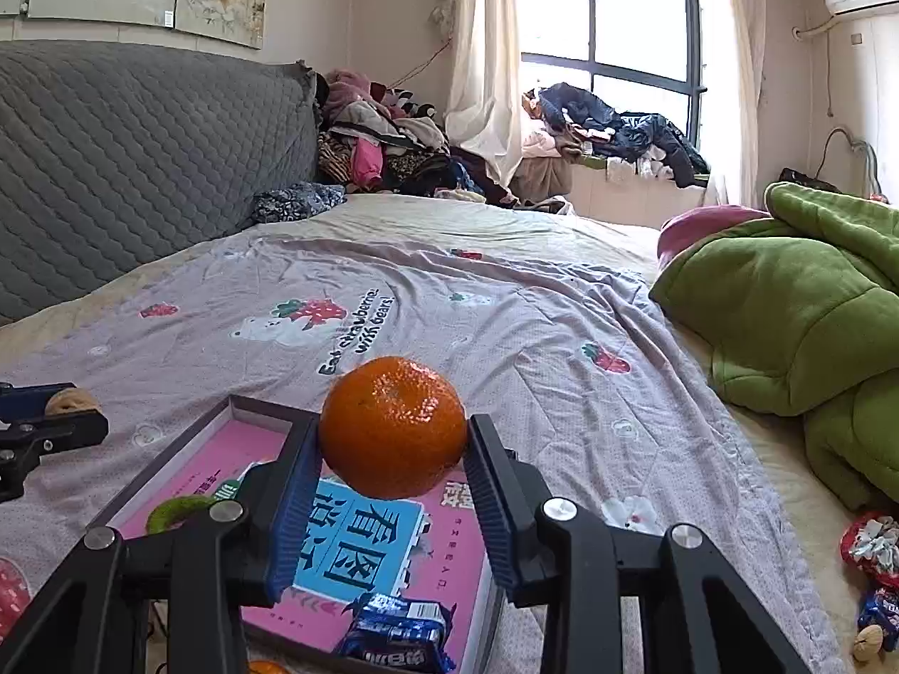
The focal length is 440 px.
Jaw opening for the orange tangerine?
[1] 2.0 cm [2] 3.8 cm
[2] 3.8 cm
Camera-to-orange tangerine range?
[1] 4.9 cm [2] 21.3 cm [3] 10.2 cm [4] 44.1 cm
[3] 10.2 cm
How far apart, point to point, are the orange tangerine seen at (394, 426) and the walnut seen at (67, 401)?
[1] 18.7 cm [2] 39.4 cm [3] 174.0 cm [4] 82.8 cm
[1] 18.7 cm
